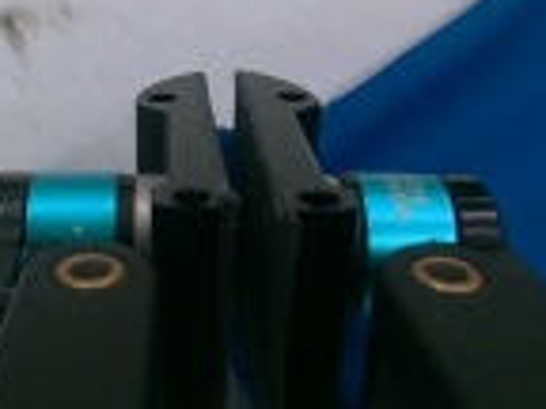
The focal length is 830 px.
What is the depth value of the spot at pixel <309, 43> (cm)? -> approximately 14.3 cm
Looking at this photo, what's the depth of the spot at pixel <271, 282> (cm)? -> approximately 8.8 cm
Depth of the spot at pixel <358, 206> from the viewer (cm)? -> approximately 8.8 cm
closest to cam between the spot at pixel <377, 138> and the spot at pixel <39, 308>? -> the spot at pixel <39, 308>
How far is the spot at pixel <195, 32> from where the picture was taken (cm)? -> approximately 13.8 cm
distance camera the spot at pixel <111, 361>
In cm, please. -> approximately 6.2 cm
